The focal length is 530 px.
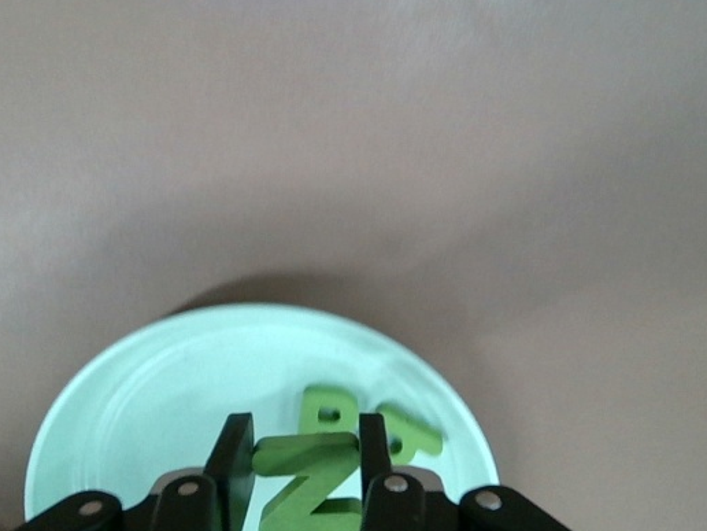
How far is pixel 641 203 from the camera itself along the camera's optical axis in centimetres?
21.9

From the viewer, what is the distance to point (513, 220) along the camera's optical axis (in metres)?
0.220

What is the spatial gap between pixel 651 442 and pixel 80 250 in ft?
0.885

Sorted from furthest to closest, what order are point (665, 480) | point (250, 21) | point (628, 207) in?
1. point (665, 480)
2. point (628, 207)
3. point (250, 21)

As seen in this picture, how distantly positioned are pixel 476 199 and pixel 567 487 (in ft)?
0.481

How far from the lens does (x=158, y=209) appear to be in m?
0.216

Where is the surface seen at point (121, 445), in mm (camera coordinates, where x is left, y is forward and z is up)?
(104, 236, -80)

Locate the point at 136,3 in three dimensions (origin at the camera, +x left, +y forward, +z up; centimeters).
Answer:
(8.3, 19.5, 10.0)

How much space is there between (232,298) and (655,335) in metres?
0.185

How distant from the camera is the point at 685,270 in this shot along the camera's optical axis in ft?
0.746

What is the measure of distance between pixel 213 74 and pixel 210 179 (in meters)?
0.041

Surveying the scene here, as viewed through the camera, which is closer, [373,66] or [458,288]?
[373,66]

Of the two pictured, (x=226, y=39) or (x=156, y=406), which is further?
(x=156, y=406)

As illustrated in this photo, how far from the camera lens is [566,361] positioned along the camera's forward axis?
238mm

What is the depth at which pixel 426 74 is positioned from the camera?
0.669 ft

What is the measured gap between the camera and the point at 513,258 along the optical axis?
0.224 metres

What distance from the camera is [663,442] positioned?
0.820ft

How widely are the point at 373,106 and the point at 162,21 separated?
0.286 feet

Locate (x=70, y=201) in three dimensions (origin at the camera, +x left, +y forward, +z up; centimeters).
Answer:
(11.7, 21.5, 2.7)

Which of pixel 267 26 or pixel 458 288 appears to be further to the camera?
pixel 458 288

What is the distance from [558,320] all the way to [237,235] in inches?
5.60

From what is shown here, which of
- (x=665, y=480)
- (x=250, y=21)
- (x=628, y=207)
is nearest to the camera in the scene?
(x=250, y=21)

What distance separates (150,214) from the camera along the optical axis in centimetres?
21.7
